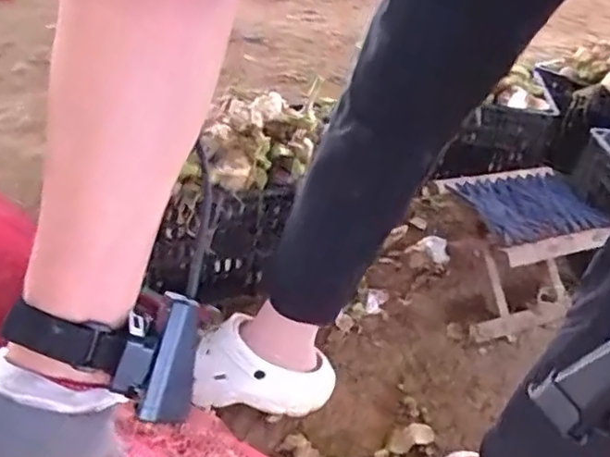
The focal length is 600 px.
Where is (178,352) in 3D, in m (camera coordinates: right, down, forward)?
(-0.070, 0.068, 0.330)

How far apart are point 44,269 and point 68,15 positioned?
0.133 metres

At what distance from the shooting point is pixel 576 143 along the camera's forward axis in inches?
57.47

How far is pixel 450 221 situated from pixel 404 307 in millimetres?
355

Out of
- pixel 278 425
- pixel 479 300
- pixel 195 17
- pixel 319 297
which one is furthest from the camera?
pixel 479 300

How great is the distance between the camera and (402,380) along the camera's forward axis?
35.97 inches

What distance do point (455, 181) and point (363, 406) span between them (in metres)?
0.418

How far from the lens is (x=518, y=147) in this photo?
1.331m

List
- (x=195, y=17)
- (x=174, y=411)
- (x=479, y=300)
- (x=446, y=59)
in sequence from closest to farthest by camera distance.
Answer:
(x=195, y=17) < (x=174, y=411) < (x=446, y=59) < (x=479, y=300)

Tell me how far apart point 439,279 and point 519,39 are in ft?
2.072

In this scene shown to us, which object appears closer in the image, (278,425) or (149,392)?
(149,392)

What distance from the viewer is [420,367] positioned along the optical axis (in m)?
0.944

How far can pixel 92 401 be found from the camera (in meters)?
0.334

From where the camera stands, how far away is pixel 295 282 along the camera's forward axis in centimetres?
72.4

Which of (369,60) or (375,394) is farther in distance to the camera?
(375,394)

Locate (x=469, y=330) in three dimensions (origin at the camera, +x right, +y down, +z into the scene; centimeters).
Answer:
(27.5, 17.1, 99.5)

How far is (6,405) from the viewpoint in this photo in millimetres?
329

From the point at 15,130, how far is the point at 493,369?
4.262ft

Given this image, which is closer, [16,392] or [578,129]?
[16,392]

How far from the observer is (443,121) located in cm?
59.5

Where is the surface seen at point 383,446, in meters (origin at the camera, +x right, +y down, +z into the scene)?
(0.106, 0.293, 0.802)

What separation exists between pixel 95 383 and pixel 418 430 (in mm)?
595

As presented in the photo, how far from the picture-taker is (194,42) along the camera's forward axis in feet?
1.000
